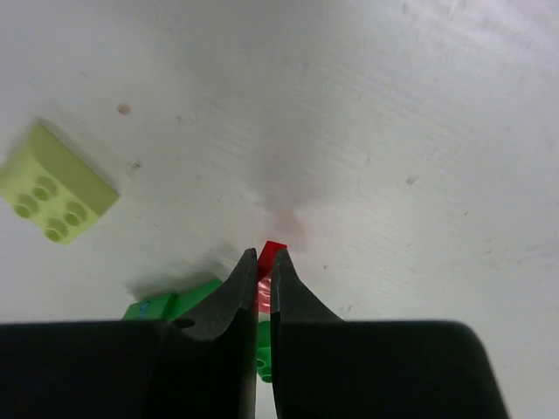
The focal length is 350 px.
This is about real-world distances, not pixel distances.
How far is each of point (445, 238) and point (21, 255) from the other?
0.781 feet

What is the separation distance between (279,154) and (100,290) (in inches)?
5.79

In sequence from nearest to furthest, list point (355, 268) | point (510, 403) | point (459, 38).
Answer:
point (459, 38) < point (355, 268) < point (510, 403)

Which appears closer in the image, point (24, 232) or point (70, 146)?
point (70, 146)

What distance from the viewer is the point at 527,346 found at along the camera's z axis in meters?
0.206

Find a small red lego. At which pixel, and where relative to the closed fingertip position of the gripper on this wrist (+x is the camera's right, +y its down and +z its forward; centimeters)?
[270,251], offset (0.1, -0.3, -1.0)

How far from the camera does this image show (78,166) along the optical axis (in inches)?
6.29

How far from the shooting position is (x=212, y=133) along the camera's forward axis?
15.0 cm

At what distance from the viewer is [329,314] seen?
0.079 m

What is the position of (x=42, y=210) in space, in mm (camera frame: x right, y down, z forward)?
(-110, -1, 157)

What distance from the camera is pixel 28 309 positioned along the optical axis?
0.232m

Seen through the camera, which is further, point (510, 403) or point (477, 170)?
point (510, 403)

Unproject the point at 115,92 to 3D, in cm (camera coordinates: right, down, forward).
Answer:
(-6.9, -5.0, 14.3)

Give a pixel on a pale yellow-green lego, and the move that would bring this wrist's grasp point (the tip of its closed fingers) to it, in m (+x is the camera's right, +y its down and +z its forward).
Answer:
(58, 194), offset (-0.094, -0.027, 0.003)

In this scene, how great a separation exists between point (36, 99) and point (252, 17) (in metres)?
0.101

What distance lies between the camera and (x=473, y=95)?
0.429ft

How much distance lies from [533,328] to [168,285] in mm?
214

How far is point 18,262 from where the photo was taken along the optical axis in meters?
0.207

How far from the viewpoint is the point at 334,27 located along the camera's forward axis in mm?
123
